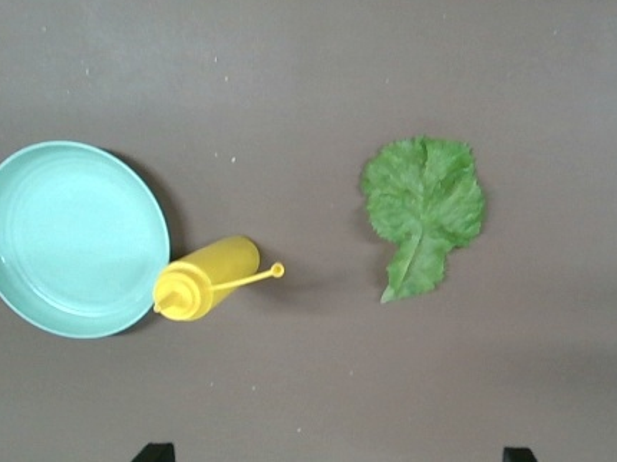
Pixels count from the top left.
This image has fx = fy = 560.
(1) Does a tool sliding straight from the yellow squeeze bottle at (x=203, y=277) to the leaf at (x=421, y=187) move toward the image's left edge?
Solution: no
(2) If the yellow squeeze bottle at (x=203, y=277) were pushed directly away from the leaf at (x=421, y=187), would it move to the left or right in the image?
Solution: left
